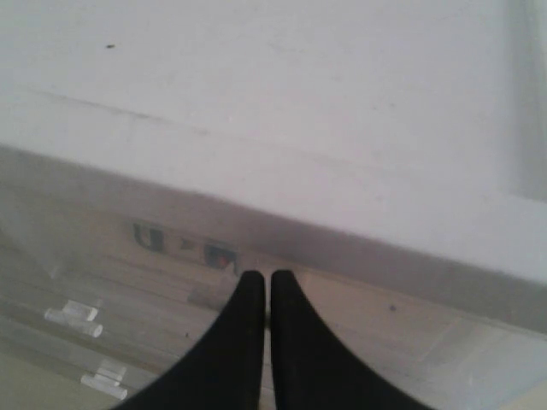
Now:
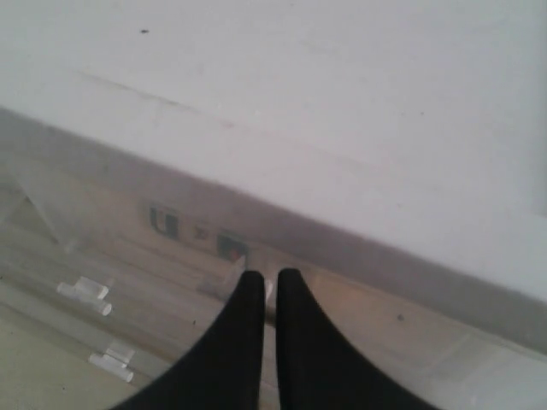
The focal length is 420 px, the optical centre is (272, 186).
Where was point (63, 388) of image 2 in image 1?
out of view
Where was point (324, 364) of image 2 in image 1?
on the gripper
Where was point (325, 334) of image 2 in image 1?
on the gripper
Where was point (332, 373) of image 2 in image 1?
on the gripper
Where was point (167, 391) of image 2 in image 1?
on the gripper
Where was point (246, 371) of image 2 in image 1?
on the gripper
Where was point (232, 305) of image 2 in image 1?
on the gripper
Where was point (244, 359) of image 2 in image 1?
on the gripper
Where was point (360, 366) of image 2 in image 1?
on the gripper
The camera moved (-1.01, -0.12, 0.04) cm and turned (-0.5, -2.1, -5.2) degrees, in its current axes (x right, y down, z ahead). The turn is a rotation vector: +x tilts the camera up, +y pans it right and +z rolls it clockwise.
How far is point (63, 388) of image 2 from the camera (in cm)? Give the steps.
Match in image 1: out of view, so can't triangulate
Estimated depth ~ 27.6 cm
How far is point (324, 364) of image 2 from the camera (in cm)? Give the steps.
Match in image 1: it moves with the camera, so can't triangulate
Estimated depth ~ 7.2 cm
